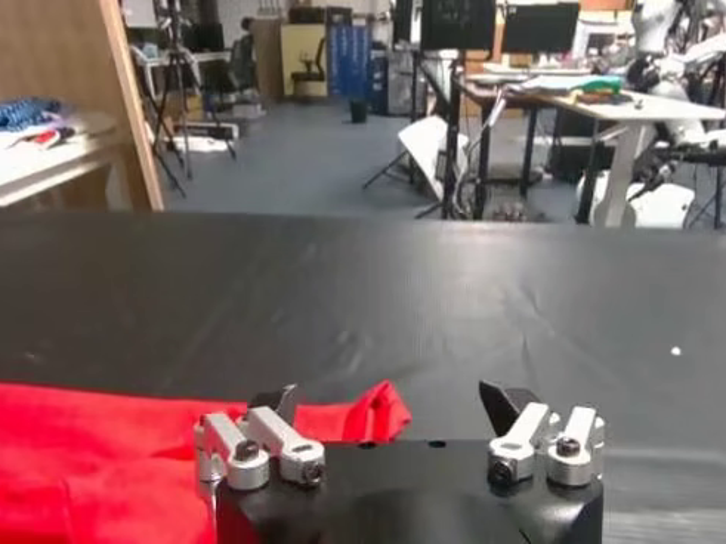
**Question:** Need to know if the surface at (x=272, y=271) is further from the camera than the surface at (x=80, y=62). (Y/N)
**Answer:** N

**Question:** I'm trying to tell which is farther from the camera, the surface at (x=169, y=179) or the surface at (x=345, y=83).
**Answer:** the surface at (x=345, y=83)

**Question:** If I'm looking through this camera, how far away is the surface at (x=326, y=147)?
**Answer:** 459 cm

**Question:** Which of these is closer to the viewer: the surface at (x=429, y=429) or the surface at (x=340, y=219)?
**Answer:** the surface at (x=429, y=429)

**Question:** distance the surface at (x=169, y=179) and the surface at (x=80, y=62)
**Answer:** 226 cm

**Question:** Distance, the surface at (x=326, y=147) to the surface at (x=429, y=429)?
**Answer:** 450 cm

